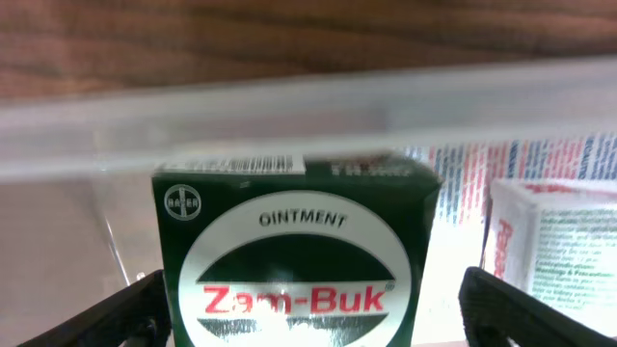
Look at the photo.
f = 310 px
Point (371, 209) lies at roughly 7 centimetres from the camera.
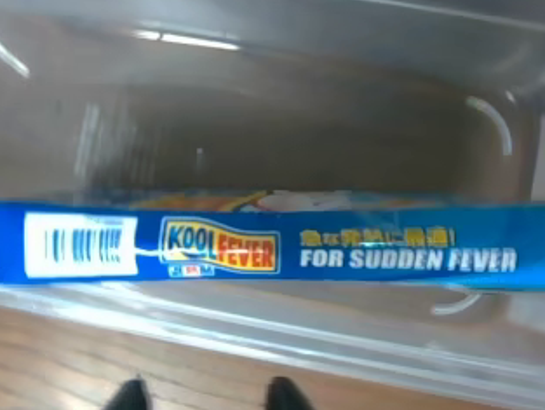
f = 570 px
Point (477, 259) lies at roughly 18 centimetres from the camera.
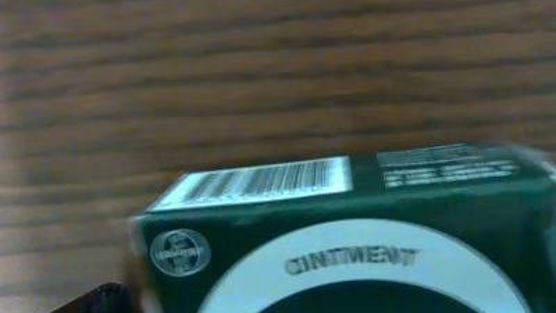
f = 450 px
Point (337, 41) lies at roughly 8 centimetres from the camera.
